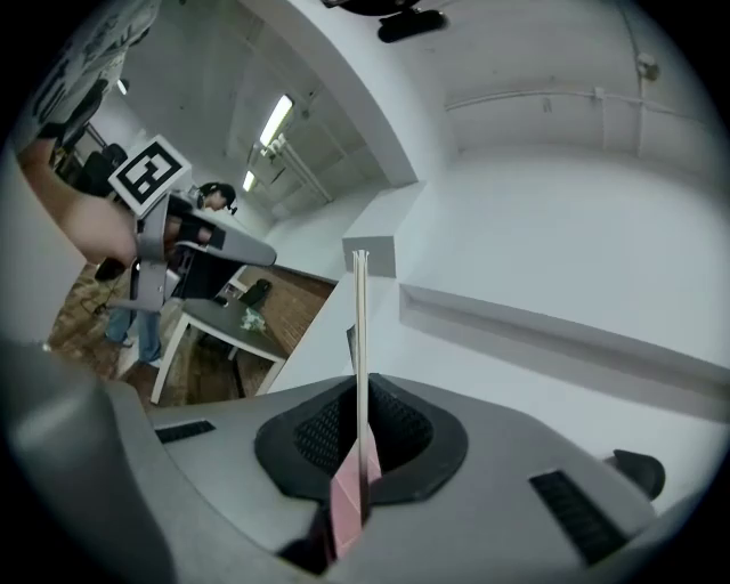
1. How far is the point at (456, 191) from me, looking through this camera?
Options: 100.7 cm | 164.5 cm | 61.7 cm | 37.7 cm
100.7 cm
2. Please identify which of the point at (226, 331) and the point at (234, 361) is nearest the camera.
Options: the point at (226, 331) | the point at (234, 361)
the point at (226, 331)
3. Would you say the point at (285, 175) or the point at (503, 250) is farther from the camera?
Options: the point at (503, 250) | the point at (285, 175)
the point at (285, 175)
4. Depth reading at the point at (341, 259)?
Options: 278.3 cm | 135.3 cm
135.3 cm
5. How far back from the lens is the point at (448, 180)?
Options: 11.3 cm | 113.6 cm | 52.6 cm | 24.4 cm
113.6 cm
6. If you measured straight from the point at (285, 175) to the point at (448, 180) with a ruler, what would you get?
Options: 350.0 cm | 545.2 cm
350.0 cm
